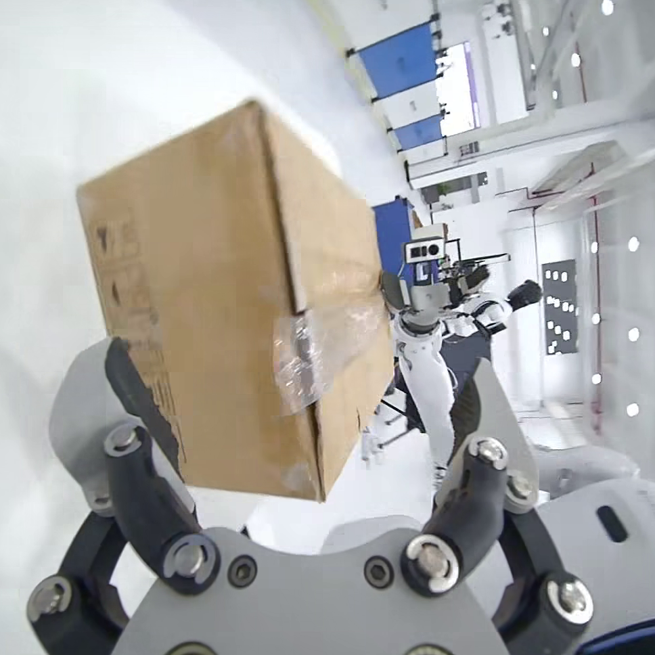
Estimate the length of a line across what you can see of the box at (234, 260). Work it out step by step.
Real size ≈ 23.8 cm
Opposite edges: (173, 138), (340, 472)
Size in pixels = sqrt((340 - 173)^2 + (472 - 138)^2) = 373 px
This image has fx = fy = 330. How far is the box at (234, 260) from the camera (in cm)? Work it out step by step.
Depth = focal length * real size / size in pixels = 330 * 23.8 / 373 = 21.1 cm
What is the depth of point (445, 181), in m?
6.652
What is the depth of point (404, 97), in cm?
503.4
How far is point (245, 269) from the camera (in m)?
0.186
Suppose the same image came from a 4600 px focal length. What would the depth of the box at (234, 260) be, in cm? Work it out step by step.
Depth = focal length * real size / size in pixels = 4600 * 23.8 / 373 = 293.5 cm
